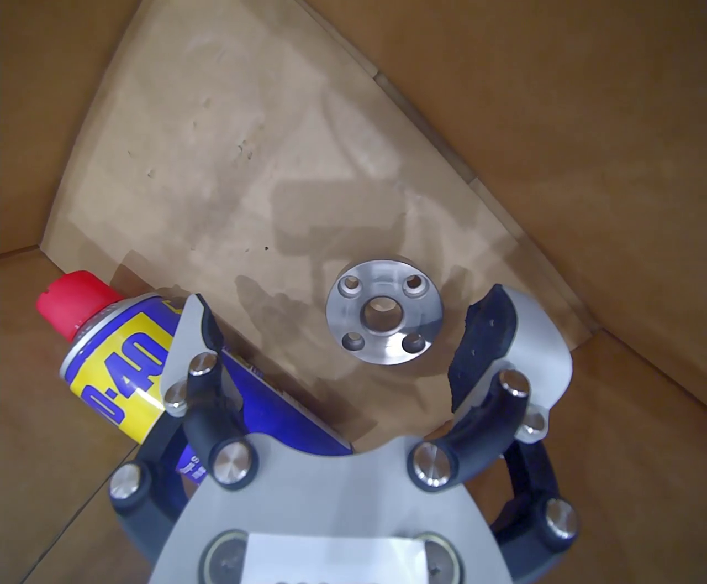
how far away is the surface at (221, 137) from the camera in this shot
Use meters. ~0.13 m
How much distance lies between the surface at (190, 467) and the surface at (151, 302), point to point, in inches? ~3 in
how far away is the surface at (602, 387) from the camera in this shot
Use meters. ~0.12 m
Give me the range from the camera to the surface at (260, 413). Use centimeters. ~14 cm
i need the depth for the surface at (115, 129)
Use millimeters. ~137 mm
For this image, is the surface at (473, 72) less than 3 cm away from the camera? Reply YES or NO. NO
